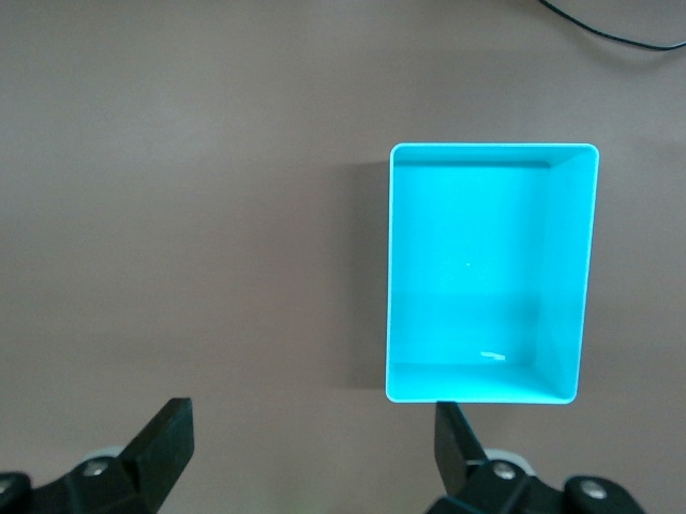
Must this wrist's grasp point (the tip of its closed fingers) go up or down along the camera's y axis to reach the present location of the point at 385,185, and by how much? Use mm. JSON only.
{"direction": "up", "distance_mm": 162}

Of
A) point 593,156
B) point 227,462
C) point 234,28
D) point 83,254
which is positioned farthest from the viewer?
point 227,462

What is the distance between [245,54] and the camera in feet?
1.84

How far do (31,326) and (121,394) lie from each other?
0.556ft

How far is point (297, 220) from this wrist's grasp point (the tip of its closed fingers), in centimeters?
44.7

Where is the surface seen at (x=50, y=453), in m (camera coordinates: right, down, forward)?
(-0.467, 0.309, 0.652)

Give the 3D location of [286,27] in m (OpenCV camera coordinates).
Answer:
(-0.080, -0.313, 0.556)

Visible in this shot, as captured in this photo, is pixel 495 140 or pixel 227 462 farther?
pixel 227 462

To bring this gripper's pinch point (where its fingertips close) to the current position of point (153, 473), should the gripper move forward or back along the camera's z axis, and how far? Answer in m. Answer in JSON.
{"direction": "back", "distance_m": 0.044}

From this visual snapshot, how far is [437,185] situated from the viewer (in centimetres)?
58.1

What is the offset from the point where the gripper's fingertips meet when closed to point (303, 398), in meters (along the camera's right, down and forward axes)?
(-0.053, 0.154, 0.465)

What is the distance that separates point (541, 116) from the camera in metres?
0.56

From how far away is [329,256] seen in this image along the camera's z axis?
0.60 m

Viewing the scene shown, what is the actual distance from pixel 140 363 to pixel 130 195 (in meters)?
0.25

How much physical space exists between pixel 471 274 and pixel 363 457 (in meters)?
0.33

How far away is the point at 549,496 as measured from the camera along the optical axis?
10.1 cm

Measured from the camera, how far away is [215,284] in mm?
608

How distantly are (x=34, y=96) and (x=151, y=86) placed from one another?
0.17m

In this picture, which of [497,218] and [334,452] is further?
[334,452]

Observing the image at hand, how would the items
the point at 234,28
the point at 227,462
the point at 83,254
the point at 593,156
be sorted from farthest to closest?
the point at 227,462, the point at 83,254, the point at 234,28, the point at 593,156

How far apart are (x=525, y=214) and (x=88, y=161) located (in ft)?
2.06

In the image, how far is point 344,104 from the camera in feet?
1.86

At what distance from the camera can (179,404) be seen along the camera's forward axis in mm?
141

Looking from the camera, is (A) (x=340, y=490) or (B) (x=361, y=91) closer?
(B) (x=361, y=91)

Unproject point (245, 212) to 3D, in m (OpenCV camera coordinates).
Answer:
(-0.142, -0.066, 0.592)

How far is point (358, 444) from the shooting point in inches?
25.11

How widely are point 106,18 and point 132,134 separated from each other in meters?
0.15
